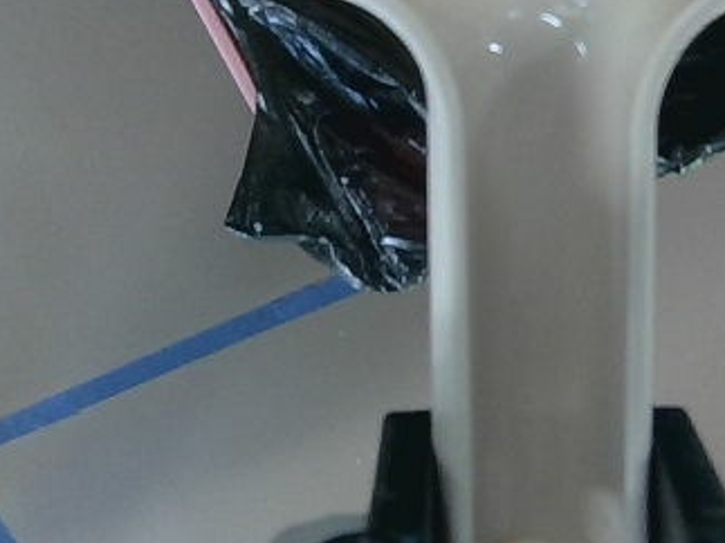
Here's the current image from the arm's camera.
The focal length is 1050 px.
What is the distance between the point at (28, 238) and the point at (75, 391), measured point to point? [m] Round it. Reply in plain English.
Taking depth into account, the point at (28, 238) and the point at (75, 391) are 0.06 meters apart.
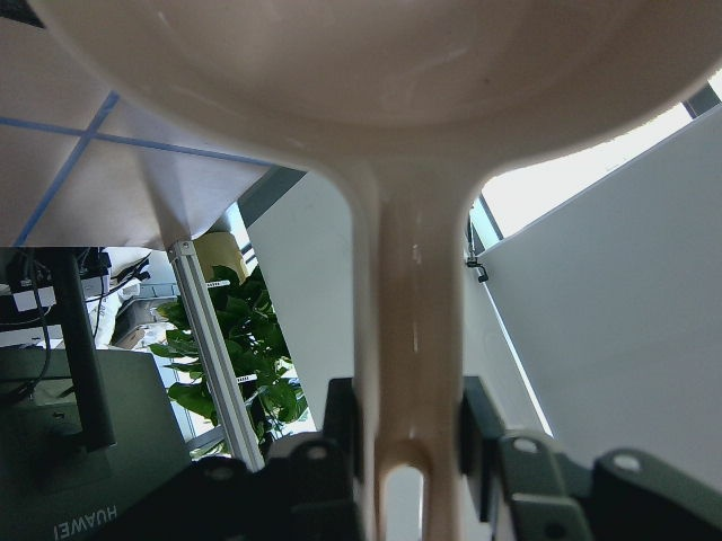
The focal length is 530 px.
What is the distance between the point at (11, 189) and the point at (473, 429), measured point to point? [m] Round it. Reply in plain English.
Taking depth into account, the point at (11, 189) and the point at (473, 429) are 0.60 meters apart.
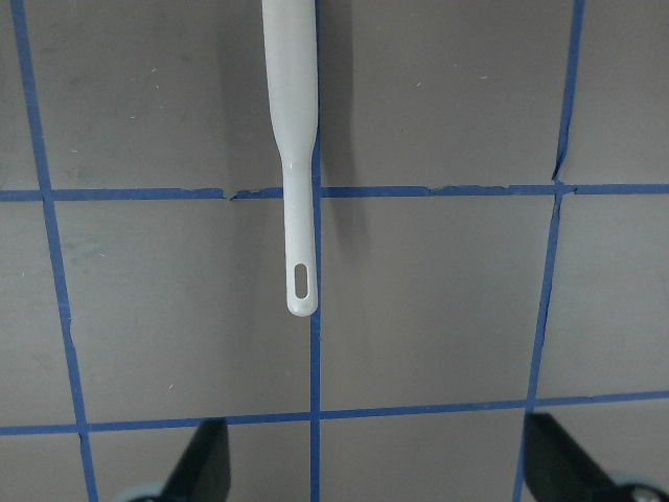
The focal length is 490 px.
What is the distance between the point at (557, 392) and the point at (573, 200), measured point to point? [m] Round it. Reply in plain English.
Taking depth into account, the point at (557, 392) and the point at (573, 200) are 0.22 meters apart.
